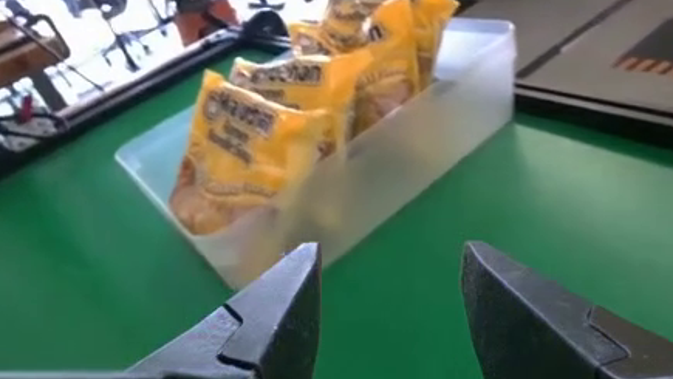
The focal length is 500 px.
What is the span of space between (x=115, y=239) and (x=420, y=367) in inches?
11.28

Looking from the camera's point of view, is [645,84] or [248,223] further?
[645,84]

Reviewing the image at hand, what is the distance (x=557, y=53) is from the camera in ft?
7.834

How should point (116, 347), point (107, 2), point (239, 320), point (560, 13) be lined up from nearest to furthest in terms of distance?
1. point (239, 320)
2. point (116, 347)
3. point (560, 13)
4. point (107, 2)

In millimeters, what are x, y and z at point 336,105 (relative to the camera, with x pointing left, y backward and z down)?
(0, -318, -53)

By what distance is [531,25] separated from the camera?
274.2 centimetres

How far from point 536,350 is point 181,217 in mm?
301

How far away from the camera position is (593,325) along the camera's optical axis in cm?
6.8

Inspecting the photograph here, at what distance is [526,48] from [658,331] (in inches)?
102.18

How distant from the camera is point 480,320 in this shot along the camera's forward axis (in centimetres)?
9.5

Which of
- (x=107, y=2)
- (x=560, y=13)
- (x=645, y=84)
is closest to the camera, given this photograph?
(x=645, y=84)

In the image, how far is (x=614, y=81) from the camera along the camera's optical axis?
2.039 meters

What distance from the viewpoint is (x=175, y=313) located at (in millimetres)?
317

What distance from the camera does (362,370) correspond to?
9.48 inches

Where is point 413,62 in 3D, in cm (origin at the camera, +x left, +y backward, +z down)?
(-5.5, -35.4, -9.0)

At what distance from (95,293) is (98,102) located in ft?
1.424

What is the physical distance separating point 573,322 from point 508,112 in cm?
31.3

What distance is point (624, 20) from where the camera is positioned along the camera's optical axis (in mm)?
2433

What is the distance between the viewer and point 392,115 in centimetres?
28.8

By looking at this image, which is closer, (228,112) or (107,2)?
(228,112)

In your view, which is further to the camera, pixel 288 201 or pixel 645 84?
pixel 645 84

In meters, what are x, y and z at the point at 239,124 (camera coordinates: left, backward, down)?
(0.061, -0.321, -0.041)

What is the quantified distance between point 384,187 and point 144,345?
172 millimetres
